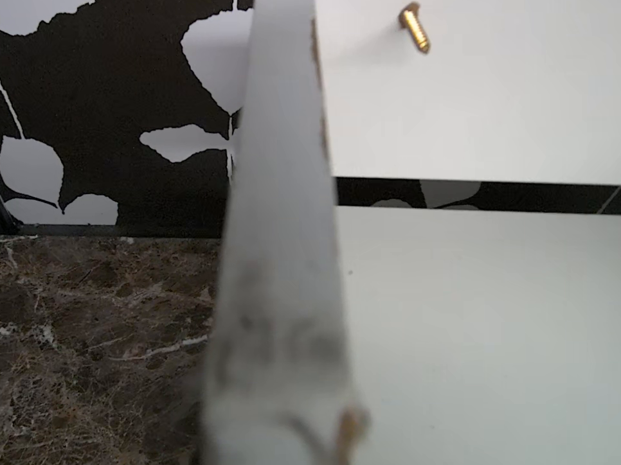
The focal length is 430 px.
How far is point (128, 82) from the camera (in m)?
0.414
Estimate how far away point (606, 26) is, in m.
0.126
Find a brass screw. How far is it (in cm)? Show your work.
Location: (417, 27)
Opposite edges: (407, 6), (419, 51)
Apparent size = √((419 − 407)² + (51 − 6)²) = 47 px
Real size ≈ 1.3 cm
Distance = focal length × real size ÷ apparent size = 430 × 1.3 ÷ 47 = 11.9 cm
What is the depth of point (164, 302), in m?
0.447
